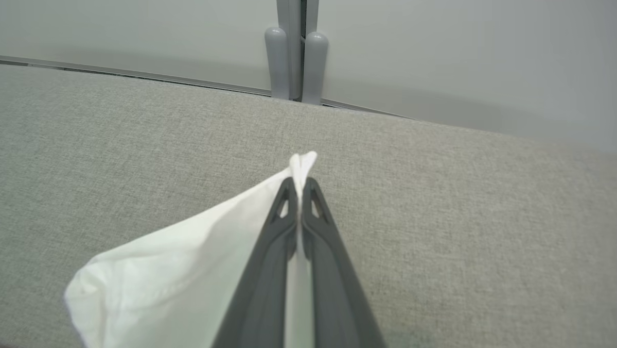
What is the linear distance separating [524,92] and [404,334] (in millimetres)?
491

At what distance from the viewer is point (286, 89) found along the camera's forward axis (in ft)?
1.699

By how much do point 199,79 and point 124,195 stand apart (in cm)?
45.8

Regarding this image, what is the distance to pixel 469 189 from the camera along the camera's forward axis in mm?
178

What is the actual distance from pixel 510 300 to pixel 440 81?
0.400m

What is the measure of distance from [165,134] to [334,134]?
0.426 feet

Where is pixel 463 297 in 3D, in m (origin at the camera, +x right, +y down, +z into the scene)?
(0.089, 0.071, 0.144)

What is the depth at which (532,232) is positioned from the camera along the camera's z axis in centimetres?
16.5

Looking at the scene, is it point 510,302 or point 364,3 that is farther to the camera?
point 364,3

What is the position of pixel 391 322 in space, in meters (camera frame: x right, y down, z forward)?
(0.045, 0.080, 0.137)

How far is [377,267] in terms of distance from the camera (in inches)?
5.87

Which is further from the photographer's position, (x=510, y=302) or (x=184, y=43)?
(x=184, y=43)

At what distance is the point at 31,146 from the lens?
0.582 ft

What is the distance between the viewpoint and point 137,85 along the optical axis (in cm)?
21.5

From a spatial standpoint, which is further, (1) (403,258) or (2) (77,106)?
(2) (77,106)

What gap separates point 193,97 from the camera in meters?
0.210

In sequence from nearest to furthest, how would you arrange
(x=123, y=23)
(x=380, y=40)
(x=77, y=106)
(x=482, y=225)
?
(x=482, y=225) → (x=77, y=106) → (x=380, y=40) → (x=123, y=23)

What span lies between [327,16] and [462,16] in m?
0.188

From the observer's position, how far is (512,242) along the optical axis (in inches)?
6.34

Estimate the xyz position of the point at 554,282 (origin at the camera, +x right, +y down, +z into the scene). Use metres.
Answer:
(0.151, 0.067, 0.150)

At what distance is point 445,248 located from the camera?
0.157m

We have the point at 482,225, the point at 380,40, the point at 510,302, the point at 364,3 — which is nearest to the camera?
the point at 510,302

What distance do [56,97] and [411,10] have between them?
422 millimetres
